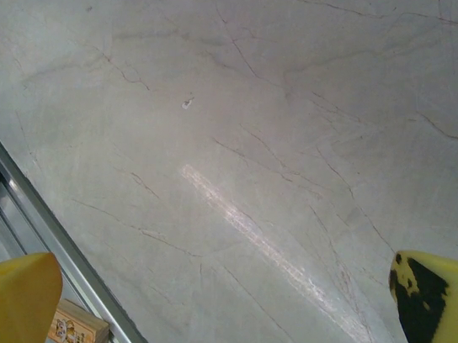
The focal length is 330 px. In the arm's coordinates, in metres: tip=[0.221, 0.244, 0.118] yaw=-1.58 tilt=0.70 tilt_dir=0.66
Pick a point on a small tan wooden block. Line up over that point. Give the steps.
Small tan wooden block: pixel (74, 328)
Going straight down, the gripper lands at: (311, 216)
Error right in the image ≈ -0.190 m
Error up in the image ≈ -0.101 m
Image right, in the arm's axes = (cos(yaw), sin(yaw)) = (cos(-1.58), sin(-1.58)) = (-0.009, -1.000)
Image up, in the arm's axes = (-sin(yaw), cos(yaw)) = (1.000, -0.009)
Move = error right × image right + error up × image up = -0.190 × (-0.009, -1.000) + (-0.101) × (1.000, -0.009) = (-0.099, 0.191) m
New position = tip + move = (0.221, 0.244) + (-0.099, 0.191) = (0.122, 0.435) m
Distance to move = √((-0.099)² + 0.191²) = 0.215 m
Already lined up (within 0.02 m)? 0.215 ≥ 0.02, so no
